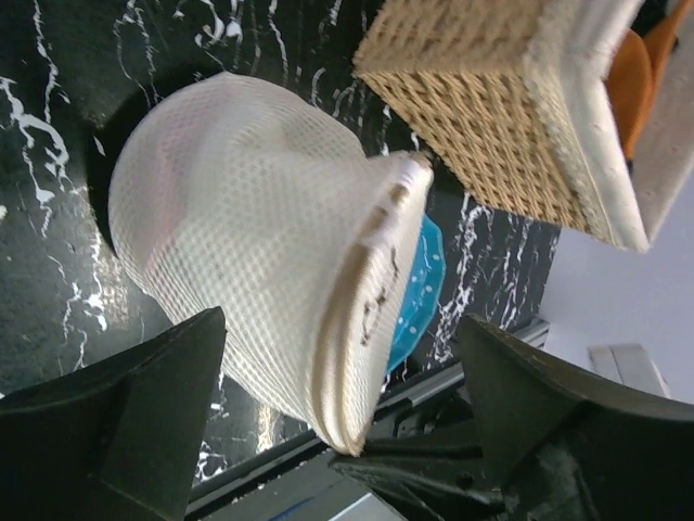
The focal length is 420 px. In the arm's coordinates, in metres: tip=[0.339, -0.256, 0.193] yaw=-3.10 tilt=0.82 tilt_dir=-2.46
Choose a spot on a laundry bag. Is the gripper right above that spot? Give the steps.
Laundry bag: pixel (252, 208)
Where the gripper would land: (269, 273)
Gap right in the image ≈ 0.004 m
Gap up in the image ≈ 0.024 m
Image right, in the arm's axes = (cos(yaw), sin(yaw)) = (cos(-3.10), sin(-3.10)) = (-0.999, -0.042)
Image up, in the arm's axes = (-sin(yaw), cos(yaw)) = (0.042, -0.999)
Move = gap right × image right + gap up × image up = 0.004 × (-0.999, -0.042) + 0.024 × (0.042, -0.999) = (-0.003, -0.024) m
New position = tip + move = (0.339, -0.256) + (-0.003, -0.024) = (0.336, -0.280) m
Distance to move = √((-0.003)² + (-0.024)²) = 0.024 m
Lined up (within 0.02 m)? 0.024 ≥ 0.02, so no
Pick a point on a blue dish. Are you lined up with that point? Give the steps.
Blue dish: pixel (420, 303)
Where the gripper would land: (269, 273)
Gap right in the image ≈ 0.247 m
Gap up in the image ≈ -0.146 m
Image right, in the arm's axes = (cos(yaw), sin(yaw)) = (cos(-3.10), sin(-3.10)) = (-0.999, -0.042)
Image up, in the arm's axes = (-sin(yaw), cos(yaw)) = (0.042, -0.999)
Move = gap right × image right + gap up × image up = 0.247 × (-0.999, -0.042) + (-0.146) × (0.042, -0.999) = (-0.253, 0.135) m
New position = tip + move = (0.339, -0.256) + (-0.253, 0.135) = (0.086, -0.121) m
Distance to move = √((-0.253)² + 0.135²) = 0.287 m
Lined up (within 0.02 m)? 0.287 ≥ 0.02, so no
